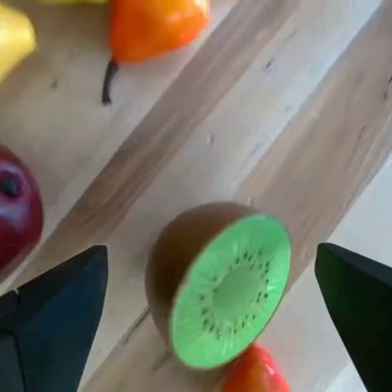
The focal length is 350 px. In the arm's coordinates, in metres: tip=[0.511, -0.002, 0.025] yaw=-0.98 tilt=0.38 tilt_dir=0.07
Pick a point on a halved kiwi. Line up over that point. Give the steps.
Halved kiwi: at (220, 284)
Spot straight below the gripper: (220, 256)
Offset right in the image ≈ -0.003 m
Offset up in the image ≈ -0.006 m
Image right, in the arm's axes = (cos(yaw), sin(yaw)) = (cos(-0.98), sin(-0.98)) = (0.557, -0.830)
Image up, in the arm's axes = (-sin(yaw), cos(yaw)) = (0.830, 0.557)
Move = offset right * image right + offset up * image up = -0.003 * (0.557, -0.830) + (-0.006) * (0.830, 0.557) = (-0.007, -0.001) m
Target = tip + move = (0.511, -0.002) + (-0.007, -0.001) = (0.504, -0.003) m
Length of the move = sqrt((-0.007)^2 + (-0.001)^2) = 0.007 m
Lined up already (within 0.02 m)? 0.007 < 0.02, so yes
